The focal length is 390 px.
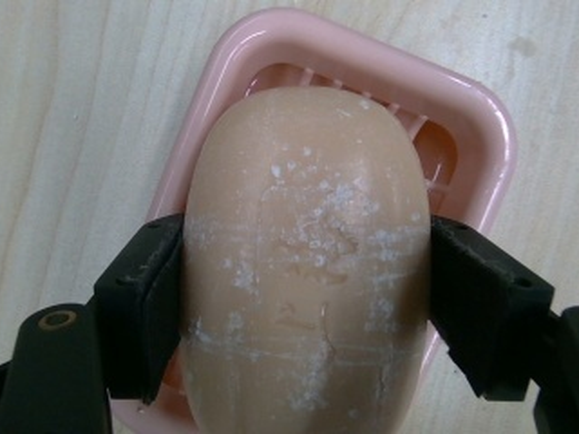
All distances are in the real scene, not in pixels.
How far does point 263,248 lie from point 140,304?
2.4 cm

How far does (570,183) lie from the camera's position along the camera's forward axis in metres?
0.138

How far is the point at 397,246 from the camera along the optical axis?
7.9 cm

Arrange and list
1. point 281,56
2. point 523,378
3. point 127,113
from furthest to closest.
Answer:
point 127,113 → point 281,56 → point 523,378

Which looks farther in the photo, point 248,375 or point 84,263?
point 84,263

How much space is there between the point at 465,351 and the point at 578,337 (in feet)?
0.067

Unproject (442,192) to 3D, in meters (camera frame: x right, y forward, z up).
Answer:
(0.044, 0.117, 0.007)

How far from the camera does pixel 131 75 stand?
0.416 ft

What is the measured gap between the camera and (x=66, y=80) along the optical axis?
12.6cm

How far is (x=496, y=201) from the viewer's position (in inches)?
4.17

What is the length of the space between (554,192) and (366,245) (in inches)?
3.86

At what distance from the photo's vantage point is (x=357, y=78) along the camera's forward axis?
10.9 cm

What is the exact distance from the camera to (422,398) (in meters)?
0.142

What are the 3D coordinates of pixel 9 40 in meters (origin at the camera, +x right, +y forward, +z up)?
(-0.092, 0.124, 0.058)

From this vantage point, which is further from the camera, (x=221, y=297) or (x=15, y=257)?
(x=15, y=257)

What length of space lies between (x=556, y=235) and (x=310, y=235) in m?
0.108

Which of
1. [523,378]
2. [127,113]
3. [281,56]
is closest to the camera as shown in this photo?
[523,378]

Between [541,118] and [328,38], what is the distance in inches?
3.23

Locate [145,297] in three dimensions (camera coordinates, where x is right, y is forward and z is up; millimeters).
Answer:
(-25, 66, -14)

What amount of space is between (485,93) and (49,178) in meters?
0.136

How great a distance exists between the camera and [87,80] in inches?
4.97

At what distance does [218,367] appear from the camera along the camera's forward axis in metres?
0.078

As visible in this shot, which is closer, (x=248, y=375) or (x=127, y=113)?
(x=248, y=375)
